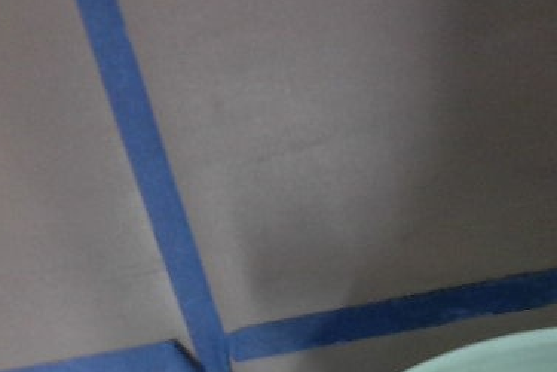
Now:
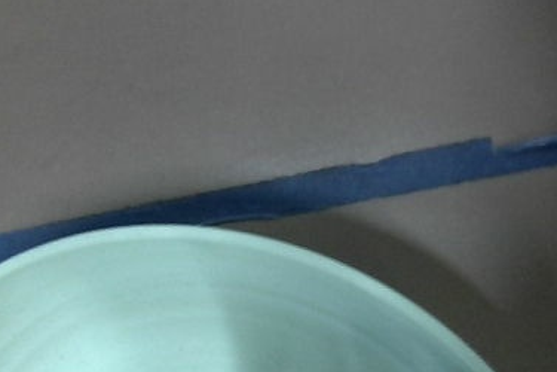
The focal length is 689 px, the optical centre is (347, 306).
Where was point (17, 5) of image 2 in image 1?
[385, 76]
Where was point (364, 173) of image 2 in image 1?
out of view
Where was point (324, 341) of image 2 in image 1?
out of view
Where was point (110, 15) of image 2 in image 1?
[492, 88]
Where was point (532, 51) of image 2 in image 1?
out of view
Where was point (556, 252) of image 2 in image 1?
out of view
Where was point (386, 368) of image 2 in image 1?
out of view
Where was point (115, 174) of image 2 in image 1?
[477, 248]
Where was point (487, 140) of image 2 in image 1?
out of view
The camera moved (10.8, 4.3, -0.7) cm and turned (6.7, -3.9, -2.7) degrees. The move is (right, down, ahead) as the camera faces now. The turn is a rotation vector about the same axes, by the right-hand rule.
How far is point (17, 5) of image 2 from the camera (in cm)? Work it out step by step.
In image 1: (385, 76)
Lens distortion: small
Without the rotation = (385, 76) rotated by (-6.7, 3.9, 2.7) degrees = (439, 164)
Parallax in x = 439 − 17 = 422 px
Pixels from centre = 439 − 347 = 92 px
Depth = (focal length × move right − pixels from centre × move ahead) / parallax = (689 × 10.8 − 92 × (-0.7)) / 422 = (7441.2 − (-64.4)) / 422 = 7505.6 / 422 = 17.8 cm
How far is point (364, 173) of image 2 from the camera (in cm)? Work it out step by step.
In image 1: out of view, so can't triangulate
Estimated depth ≈ 17.4 cm
